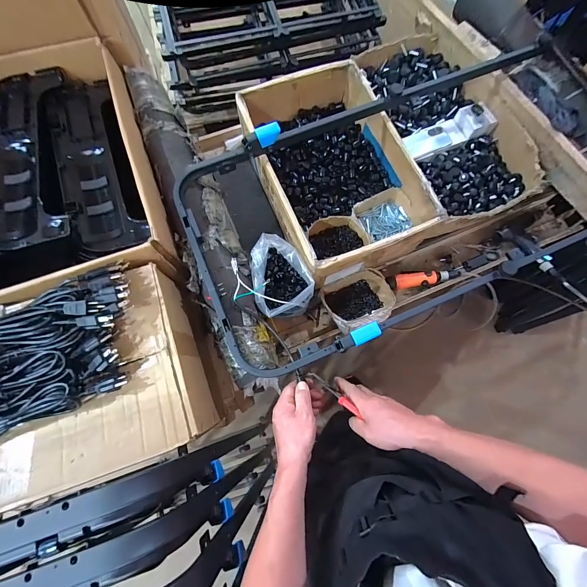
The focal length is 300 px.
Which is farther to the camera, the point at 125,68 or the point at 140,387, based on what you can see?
the point at 125,68

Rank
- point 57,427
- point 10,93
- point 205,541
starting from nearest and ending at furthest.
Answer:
point 205,541 < point 57,427 < point 10,93

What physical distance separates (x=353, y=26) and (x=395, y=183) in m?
1.200

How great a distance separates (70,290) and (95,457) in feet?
0.924

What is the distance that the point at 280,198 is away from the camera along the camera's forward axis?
0.690m

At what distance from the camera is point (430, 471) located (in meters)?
0.475

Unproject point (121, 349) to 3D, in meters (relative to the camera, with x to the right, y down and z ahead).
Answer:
(-0.319, 0.103, 0.548)

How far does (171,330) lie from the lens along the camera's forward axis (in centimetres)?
54.6

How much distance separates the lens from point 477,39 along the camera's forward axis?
915 mm

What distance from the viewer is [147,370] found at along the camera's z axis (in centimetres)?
54.0

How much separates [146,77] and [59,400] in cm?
78.0

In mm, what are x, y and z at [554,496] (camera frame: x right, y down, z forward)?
(306, 238, 348)

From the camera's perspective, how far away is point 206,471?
0.509m

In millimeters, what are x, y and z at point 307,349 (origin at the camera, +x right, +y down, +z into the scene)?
(27, 105, 560)

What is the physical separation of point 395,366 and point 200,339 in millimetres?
1036

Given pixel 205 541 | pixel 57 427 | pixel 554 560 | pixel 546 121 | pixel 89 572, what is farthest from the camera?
pixel 546 121

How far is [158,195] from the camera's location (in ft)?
2.259

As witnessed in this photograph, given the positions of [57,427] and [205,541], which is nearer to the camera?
[205,541]

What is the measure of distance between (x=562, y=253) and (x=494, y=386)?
706 mm

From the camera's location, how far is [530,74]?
82.9 centimetres

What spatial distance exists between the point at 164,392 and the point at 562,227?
1.201 m

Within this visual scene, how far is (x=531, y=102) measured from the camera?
2.580 feet

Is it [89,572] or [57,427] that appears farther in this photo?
[57,427]
